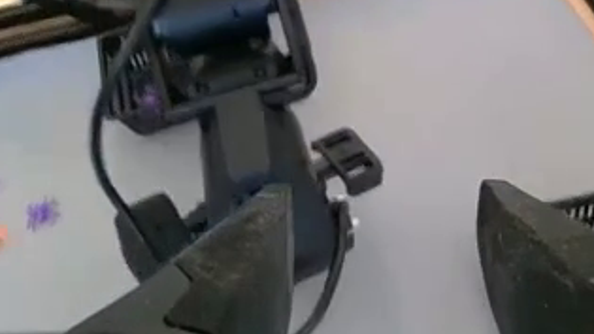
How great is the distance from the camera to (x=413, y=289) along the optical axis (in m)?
0.47

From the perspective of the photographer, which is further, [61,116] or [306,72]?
[61,116]

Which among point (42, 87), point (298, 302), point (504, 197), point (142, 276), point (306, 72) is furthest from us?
point (42, 87)

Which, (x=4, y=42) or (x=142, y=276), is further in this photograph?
(x=4, y=42)

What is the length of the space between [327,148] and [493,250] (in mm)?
343

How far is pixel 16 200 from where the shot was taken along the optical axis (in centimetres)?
57.0

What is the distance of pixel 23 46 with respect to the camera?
67.8 centimetres

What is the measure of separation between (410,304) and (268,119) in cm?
23.5

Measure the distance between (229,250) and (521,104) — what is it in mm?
522

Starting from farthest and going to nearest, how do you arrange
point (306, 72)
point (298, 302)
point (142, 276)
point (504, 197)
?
point (298, 302) → point (142, 276) → point (306, 72) → point (504, 197)

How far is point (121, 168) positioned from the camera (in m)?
0.58

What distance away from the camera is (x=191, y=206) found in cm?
54.1

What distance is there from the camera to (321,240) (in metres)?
0.31

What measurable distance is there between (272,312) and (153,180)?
48.7 centimetres

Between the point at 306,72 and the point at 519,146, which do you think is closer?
the point at 306,72

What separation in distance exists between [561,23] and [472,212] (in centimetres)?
23.7

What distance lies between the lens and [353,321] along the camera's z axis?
46.7 centimetres

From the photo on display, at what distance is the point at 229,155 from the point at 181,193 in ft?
0.92

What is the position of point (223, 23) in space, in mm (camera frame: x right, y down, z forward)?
(-35, -68, 291)

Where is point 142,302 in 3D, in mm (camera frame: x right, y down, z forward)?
(-16, 14, 67)

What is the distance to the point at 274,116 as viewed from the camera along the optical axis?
0.986ft

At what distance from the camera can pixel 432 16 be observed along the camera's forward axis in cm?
62.8

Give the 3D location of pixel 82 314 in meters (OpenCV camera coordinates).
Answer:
(-0.167, 0.114, 0.497)
